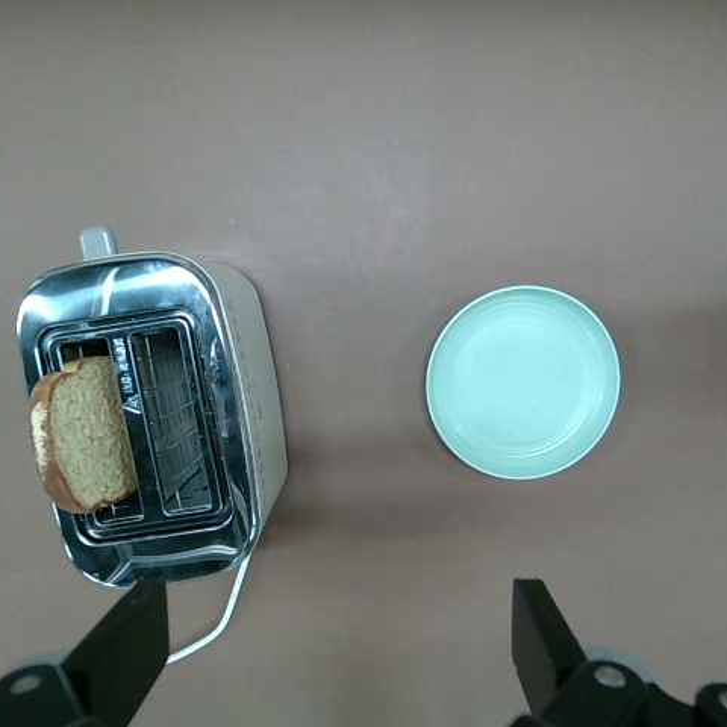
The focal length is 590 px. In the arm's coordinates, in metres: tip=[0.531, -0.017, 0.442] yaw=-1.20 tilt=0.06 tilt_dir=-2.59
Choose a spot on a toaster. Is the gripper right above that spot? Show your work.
Toaster: pixel (177, 321)
Going straight down, the gripper lands at: (364, 367)
Gap right in the image ≈ -0.130 m
Gap up in the image ≈ 0.061 m
Image right, in the arm's axes = (cos(yaw), sin(yaw)) = (cos(-1.20), sin(-1.20)) = (0.362, -0.932)
Image up, in the arm's axes = (-sin(yaw), cos(yaw)) = (0.932, 0.362)
Move = gap right × image right + gap up × image up = -0.130 × (0.362, -0.932) + 0.061 × (0.932, 0.362) = (0.010, 0.143) m
Target = tip + move = (0.531, -0.017) + (0.010, 0.143) = (0.541, 0.126) m
Distance to move = √(0.010² + 0.143²) = 0.143 m
Lined up (within 0.02 m)? 0.143 ≥ 0.02, so no
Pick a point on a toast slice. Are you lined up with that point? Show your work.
Toast slice: pixel (79, 432)
Going straight down, the gripper lands at: (364, 367)
Gap right in the image ≈ -0.196 m
Gap up in the image ≈ -0.012 m
Image right, in the arm's axes = (cos(yaw), sin(yaw)) = (cos(-1.20), sin(-1.20)) = (0.362, -0.932)
Image up, in the arm's axes = (-sin(yaw), cos(yaw)) = (0.932, 0.362)
Move = gap right × image right + gap up × image up = -0.196 × (0.362, -0.932) + (-0.012) × (0.932, 0.362) = (-0.082, 0.178) m
Target = tip + move = (0.531, -0.017) + (-0.082, 0.178) = (0.449, 0.161) m
Distance to move = √((-0.082)² + 0.178²) = 0.196 m
Lined up (within 0.02 m)? 0.196 ≥ 0.02, so no
